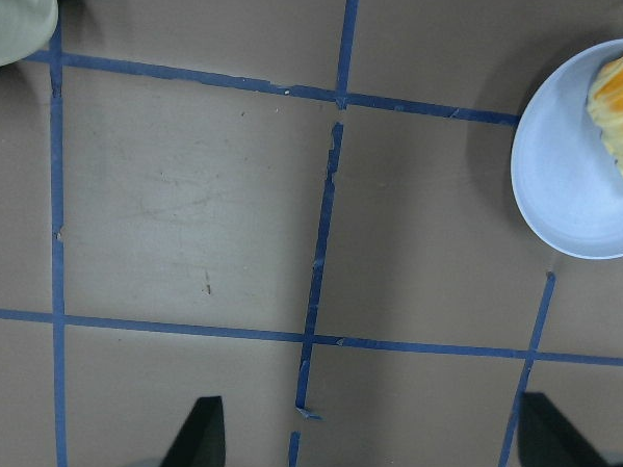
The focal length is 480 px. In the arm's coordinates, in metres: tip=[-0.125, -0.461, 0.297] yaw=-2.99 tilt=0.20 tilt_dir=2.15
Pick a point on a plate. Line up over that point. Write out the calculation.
Plate: pixel (567, 199)
Going straight down, the gripper lands at: (315, 203)
Error right in the image: about 0.244 m
Error up in the image: about -0.002 m
Image right, in the arm's axes = (cos(yaw), sin(yaw)) = (cos(-2.99), sin(-2.99)) = (-0.989, -0.151)
Image up, in the arm's axes = (-sin(yaw), cos(yaw)) = (0.151, -0.989)
Move = error right * image right + error up * image up = 0.244 * (-0.989, -0.151) + (-0.002) * (0.151, -0.989) = (-0.242, -0.035) m
Target = tip + move = (-0.125, -0.461) + (-0.242, -0.035) = (-0.367, -0.496) m
Length of the move = sqrt((-0.242)^2 + (-0.035)^2) = 0.245 m
Lined up to begin with (within 0.02 m)? 0.245 >= 0.02, so no
